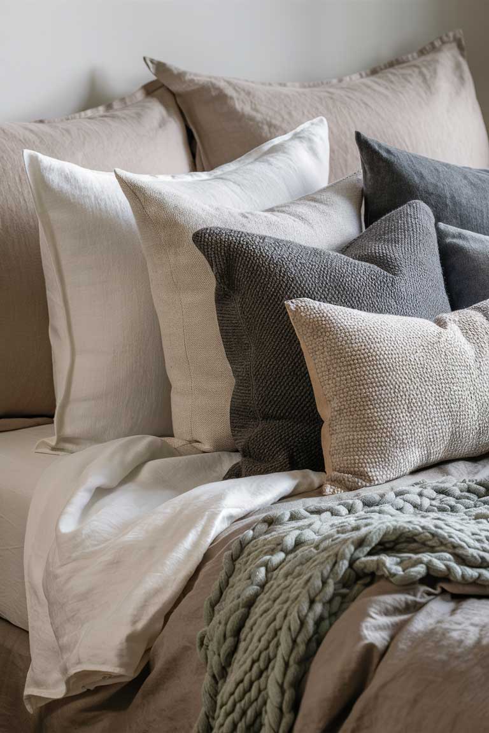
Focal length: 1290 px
**Pick the farther one: the point at (138, 565) or the point at (213, 455).**
point at (213, 455)

**How far is it from the charcoal textured pillow @ (270, 331) over to the point at (241, 310)? [meters] Number only.**
0.06

**What distance separates the charcoal textured pillow @ (270, 331) from the camera? [meters] Number only.**
1.96

**If I'm looking through this camera, how far away is the point at (241, 310)? [meters] Number only.**
1.99

**From the camera, how far is the point at (120, 373)? [meters] Number only.**
2.22

